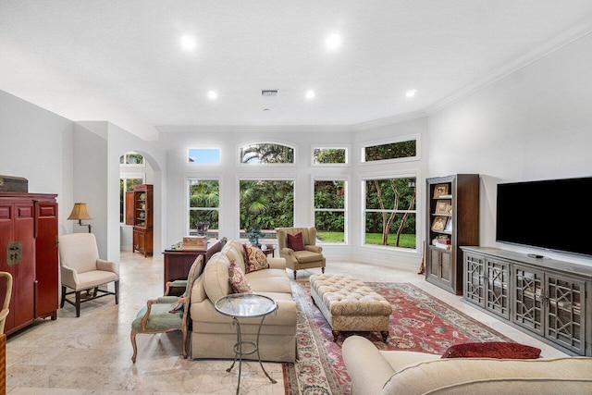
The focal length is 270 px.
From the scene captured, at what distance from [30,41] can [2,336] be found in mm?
3291

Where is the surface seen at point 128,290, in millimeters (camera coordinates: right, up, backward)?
(-2807, -1562, -4594)

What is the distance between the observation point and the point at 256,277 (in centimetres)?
369

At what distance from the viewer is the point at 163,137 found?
6.98 meters

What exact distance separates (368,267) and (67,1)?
20.4 ft

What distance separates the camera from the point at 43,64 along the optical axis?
3.77m

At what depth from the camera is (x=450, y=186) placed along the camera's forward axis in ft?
15.7

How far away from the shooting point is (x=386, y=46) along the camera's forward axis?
3.36 meters

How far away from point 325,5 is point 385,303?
3056 mm

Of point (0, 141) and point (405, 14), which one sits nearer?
point (405, 14)

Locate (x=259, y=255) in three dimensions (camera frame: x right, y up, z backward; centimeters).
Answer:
(-55, -88, -416)

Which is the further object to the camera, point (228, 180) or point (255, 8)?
point (228, 180)

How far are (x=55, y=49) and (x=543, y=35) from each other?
5.81 m

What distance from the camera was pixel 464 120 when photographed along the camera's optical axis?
4.77 metres

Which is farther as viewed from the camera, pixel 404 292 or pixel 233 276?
pixel 404 292

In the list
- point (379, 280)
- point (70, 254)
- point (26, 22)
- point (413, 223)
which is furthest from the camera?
point (413, 223)

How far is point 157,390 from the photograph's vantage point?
2.17 m

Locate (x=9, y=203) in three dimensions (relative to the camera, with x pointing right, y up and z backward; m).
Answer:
(-3.06, -0.06, -2.94)

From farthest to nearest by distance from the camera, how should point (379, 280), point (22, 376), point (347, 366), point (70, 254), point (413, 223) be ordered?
point (413, 223) > point (379, 280) > point (70, 254) > point (22, 376) > point (347, 366)

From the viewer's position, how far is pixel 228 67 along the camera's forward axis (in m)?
3.88

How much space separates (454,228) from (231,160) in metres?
5.08

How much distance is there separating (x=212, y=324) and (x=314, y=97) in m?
4.03

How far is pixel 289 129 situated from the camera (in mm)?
6906
